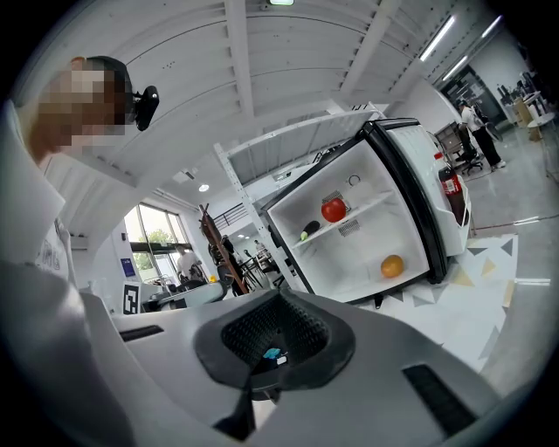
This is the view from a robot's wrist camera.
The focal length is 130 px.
For this image, is the camera closer to the surface at 179,186 or not, when compared with the orange located at 392,265?
nope

please estimate depth for the surface at 216,149
Report lengths in mm.
about 885mm

I'd like to know the distance between the orange located at 392,265 and the red fruit located at 332,209. Report lengths in mm.
about 259mm

how much further is the surface at 158,219 than the red fruit located at 332,209 from the cam
Report lengths in mm.
about 3641mm

which is nearer, the surface at 286,113 or the surface at 184,299
the surface at 184,299

Does the surface at 340,229 sit beyond the 300mm mark from the camera?
yep

